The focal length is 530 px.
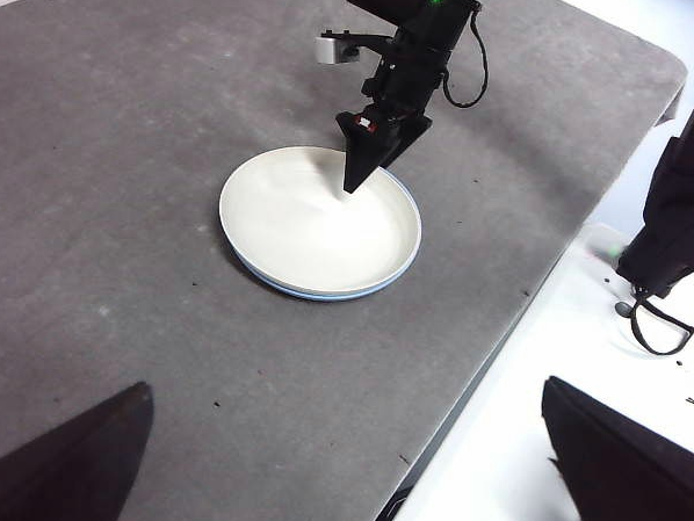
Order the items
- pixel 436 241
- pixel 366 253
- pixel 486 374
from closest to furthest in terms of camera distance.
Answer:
1. pixel 486 374
2. pixel 366 253
3. pixel 436 241

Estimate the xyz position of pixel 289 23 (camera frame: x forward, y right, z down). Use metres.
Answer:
(0.784, -0.084, -0.348)

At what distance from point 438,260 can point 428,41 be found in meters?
0.212

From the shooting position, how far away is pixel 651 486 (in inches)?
3.24

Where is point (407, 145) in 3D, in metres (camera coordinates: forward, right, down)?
(0.547, 0.063, -0.119)

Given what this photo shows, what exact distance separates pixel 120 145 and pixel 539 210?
0.482 meters

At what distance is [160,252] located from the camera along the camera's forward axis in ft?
1.685

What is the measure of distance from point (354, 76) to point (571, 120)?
0.303m

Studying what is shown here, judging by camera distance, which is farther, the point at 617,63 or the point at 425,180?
the point at 617,63

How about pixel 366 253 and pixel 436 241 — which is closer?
pixel 366 253

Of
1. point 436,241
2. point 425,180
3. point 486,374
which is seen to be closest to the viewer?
point 486,374

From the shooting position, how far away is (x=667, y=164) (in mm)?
477

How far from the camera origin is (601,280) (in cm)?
55.7

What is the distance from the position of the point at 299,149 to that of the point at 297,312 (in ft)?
0.630

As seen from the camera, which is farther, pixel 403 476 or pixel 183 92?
pixel 183 92

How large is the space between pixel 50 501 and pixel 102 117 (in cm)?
61.5

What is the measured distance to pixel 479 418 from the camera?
452 millimetres

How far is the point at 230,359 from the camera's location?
455mm

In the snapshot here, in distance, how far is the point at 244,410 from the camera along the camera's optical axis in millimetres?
430

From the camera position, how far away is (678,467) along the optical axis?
0.081 m

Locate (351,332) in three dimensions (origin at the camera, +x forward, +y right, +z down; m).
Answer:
(0.486, 0.004, 0.067)

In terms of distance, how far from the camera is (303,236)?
0.536 metres

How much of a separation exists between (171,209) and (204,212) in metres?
0.034
